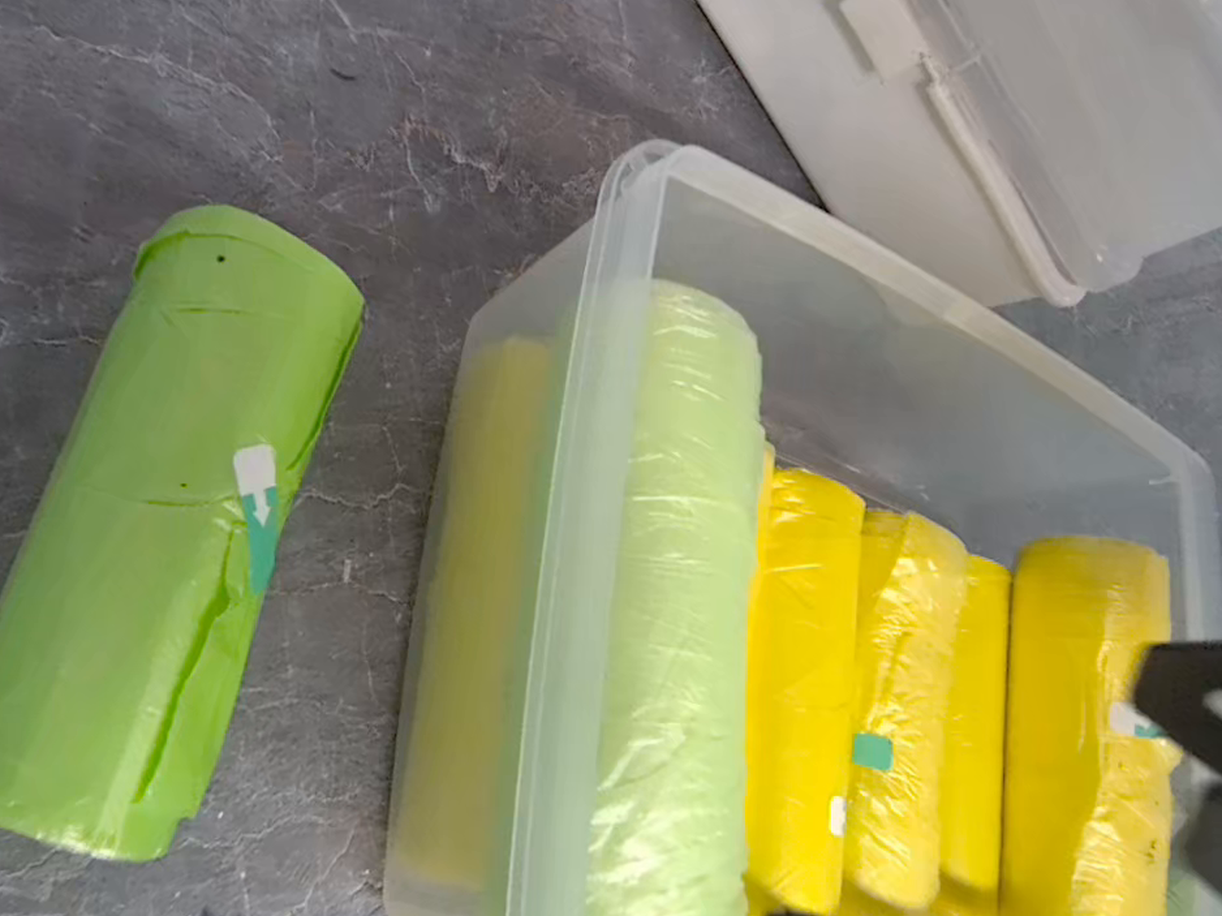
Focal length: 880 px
Prompt: If the image is rotated 180 degrees, which side of the slim yellow roll at pixel column 1085, row 773 does the green roll at pixel column 86, row 723 end up on: left or right?
Response: Right

Prompt: Suppose a person claims the slim yellow roll at pixel column 1085, row 773 is farther from the lens than the green roll at pixel column 86, row 723. Is that person wrong or right?
Response: Right

Prompt: Towing the slim yellow roll at pixel column 1085, row 773 and the green roll at pixel column 86, row 723 away from the lens together, is the slim yellow roll at pixel column 1085, row 773 the trailing one?
Response: No

Prompt: Sweeping your eyes across the image from right to left, which do you reach first, the green roll at pixel column 86, row 723 or the slim yellow roll at pixel column 1085, row 773?
Response: The slim yellow roll

